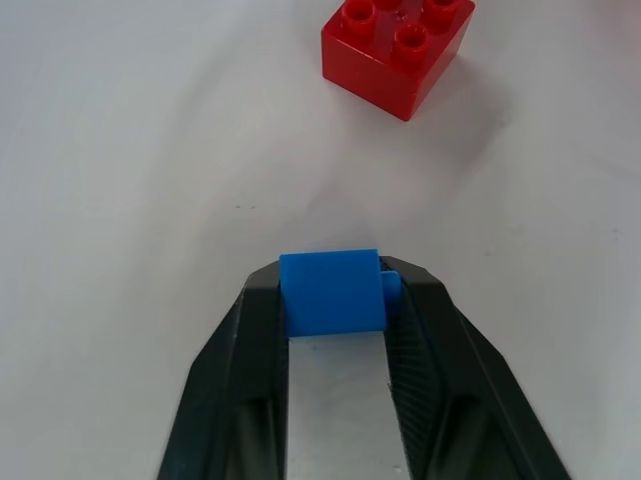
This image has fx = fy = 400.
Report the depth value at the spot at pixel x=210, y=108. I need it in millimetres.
131 mm
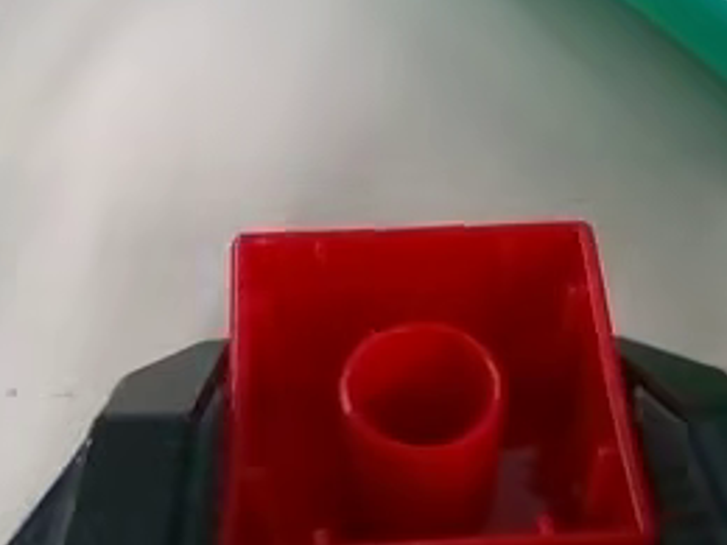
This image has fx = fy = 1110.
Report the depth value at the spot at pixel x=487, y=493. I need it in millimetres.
87 mm
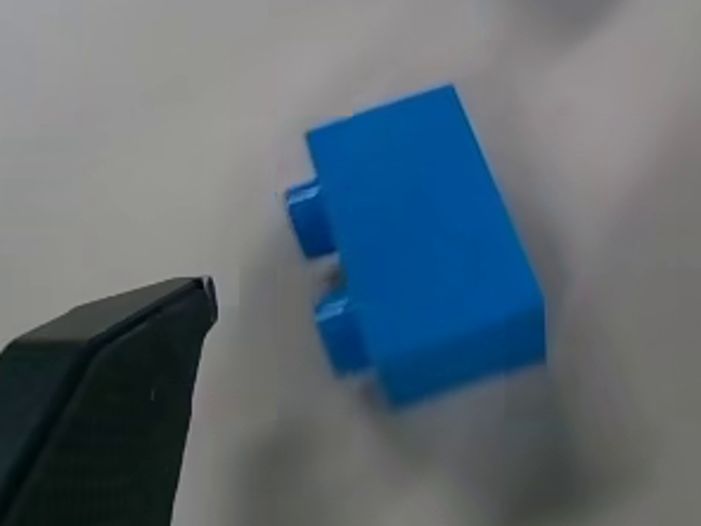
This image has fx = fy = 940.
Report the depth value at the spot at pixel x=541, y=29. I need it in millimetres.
139 mm
